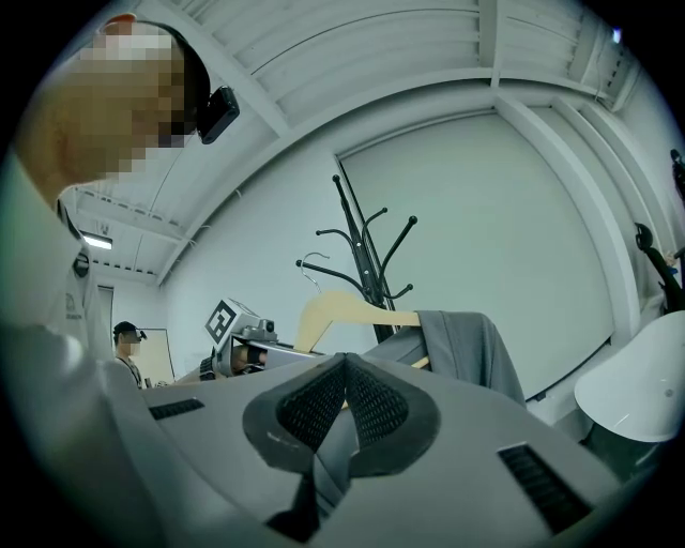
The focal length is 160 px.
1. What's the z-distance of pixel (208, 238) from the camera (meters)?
1.520 meters
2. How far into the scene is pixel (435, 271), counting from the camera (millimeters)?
786 millimeters
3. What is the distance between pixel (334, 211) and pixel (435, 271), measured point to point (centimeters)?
65.7 centimeters
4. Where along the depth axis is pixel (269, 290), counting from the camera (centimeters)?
101.1 centimeters
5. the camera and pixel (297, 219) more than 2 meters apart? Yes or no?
no
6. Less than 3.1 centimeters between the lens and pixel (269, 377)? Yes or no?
no
